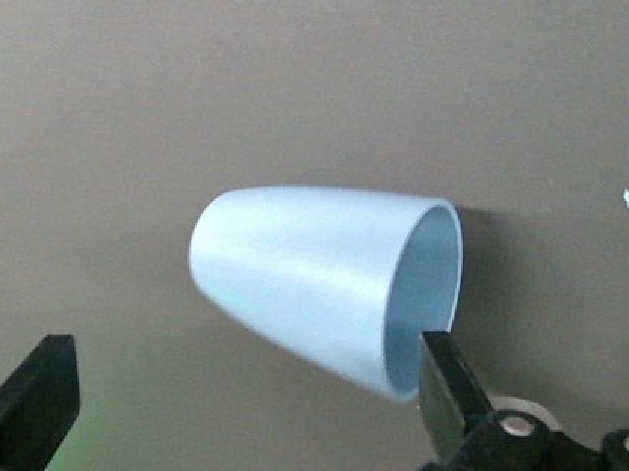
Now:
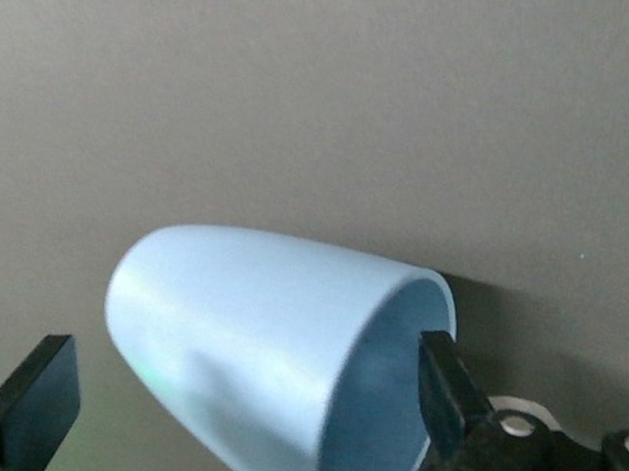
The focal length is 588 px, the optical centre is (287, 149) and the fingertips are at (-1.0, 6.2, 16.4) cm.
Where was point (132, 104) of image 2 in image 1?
[175, 97]
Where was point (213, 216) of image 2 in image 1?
[262, 181]
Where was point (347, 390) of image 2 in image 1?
[395, 302]
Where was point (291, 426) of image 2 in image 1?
[359, 336]
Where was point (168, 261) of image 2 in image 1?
[238, 220]
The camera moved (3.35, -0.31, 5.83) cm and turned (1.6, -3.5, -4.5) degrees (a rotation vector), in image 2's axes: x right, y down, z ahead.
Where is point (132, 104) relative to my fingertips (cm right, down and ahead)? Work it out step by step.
Same point in image 1: (175, 97)
Lens distortion: small
Corrected for the turn = (175, 97) rotated by (-1.6, 3.5, 4.5) degrees = (216, 107)
Shift in x = 216 - 132 = 84 px
Pixels from centre = 216 - 287 = -71 px
Depth = (focal length * move right - pixels from centre * move ahead) / shift = (588 * 3.35 - (-71) * 5.83) / 84 = (1969.8 - (-413.93)) / 84 = 2383.73 / 84 = 28.4 cm
Right of the camera = (x - centre x) * depth / focal length = (132 - 287) * 28.4 / 588 = -7.5 cm
Down from the camera = (y - centre y) * depth / focal length = (104 - 149) * 28.4 / 588 = -2.2 cm
From the fingertips = (right, down, depth) - fingertips = (-7.5, -2.2, 28.4) - (-1.0, 6.2, 16.4) = (-6.5, -8.4, 12.0) cm
If I closed now, would that point be between the fingertips? no
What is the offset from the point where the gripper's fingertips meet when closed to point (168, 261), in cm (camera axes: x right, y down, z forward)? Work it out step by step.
Same point in image 1: (238, 220)
Lens distortion: small
Corrected for the turn = (238, 220) rotated by (-1.6, 3.5, 4.5) degrees = (268, 234)
Shift in x = 268 - 168 = 100 px
Pixels from centre = 268 - 287 = -19 px
Depth = (focal length * move right - pixels from centre * move ahead) / shift = (588 * 3.35 - (-19) * 5.83) / 100 = (1969.8 - (-110.77)) / 100 = 2080.57 / 100 = 20.8 cm
Right of the camera = (x - centre x) * depth / focal length = (168 - 287) * 20.8 / 588 = -4.2 cm
Down from the camera = (y - centre y) * depth / focal length = (261 - 149) * 20.8 / 588 = 4.0 cm
From the fingertips = (right, down, depth) - fingertips = (-4.2, 4.0, 20.8) - (-1.0, 6.2, 16.4) = (-3.2, -2.2, 4.4) cm
If I closed now, would that point be between the fingertips? no
